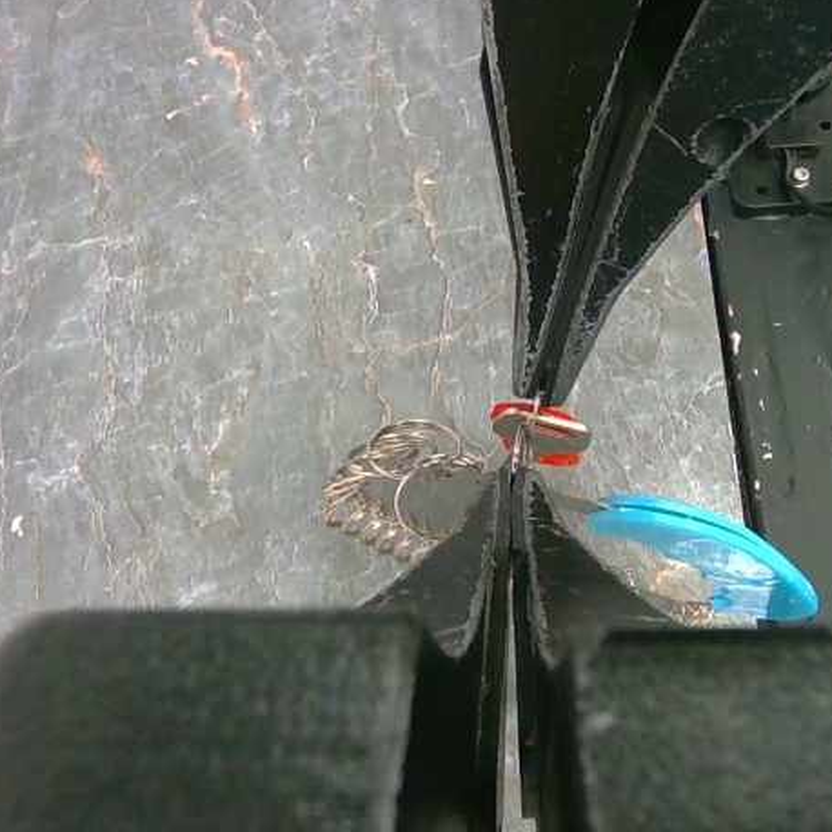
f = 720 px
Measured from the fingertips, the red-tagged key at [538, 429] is 1.5 cm away.
